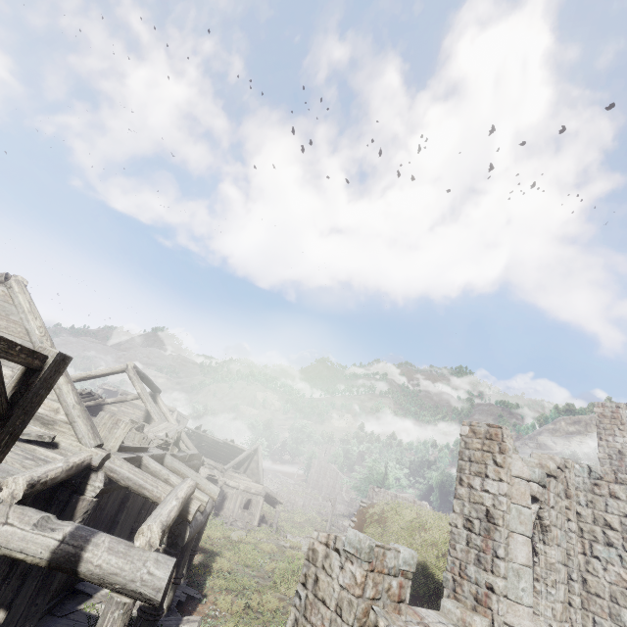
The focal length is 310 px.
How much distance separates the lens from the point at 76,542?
15.9 feet

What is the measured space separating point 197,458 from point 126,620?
1508 centimetres

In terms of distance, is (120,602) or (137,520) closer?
(120,602)

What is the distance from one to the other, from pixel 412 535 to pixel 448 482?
4879 cm

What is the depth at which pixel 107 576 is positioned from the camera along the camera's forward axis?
4723mm

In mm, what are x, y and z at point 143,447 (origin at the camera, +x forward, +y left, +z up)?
(9773, 5299, -4169)

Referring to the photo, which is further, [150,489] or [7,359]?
[150,489]

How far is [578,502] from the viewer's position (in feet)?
35.6

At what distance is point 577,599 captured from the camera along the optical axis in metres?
9.58

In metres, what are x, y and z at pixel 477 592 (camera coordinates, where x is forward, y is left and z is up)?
(7.22, -3.78, -6.42)

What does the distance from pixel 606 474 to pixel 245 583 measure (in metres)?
12.9

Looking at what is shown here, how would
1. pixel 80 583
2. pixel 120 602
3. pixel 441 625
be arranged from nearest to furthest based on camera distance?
1. pixel 120 602
2. pixel 441 625
3. pixel 80 583

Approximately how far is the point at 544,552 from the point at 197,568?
11547mm

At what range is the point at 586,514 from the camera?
34.6 feet

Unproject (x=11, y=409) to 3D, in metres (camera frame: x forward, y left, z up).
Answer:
(3.40, 3.28, -1.04)

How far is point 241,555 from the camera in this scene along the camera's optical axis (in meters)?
13.6

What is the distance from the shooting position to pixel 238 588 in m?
10.4

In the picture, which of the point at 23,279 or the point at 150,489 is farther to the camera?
the point at 23,279

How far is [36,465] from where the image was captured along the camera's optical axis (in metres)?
6.00

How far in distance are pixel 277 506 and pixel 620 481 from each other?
2575cm

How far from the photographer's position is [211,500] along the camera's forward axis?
11023 mm

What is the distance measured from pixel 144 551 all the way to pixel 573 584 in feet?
41.6

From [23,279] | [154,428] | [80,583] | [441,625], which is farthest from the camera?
[154,428]
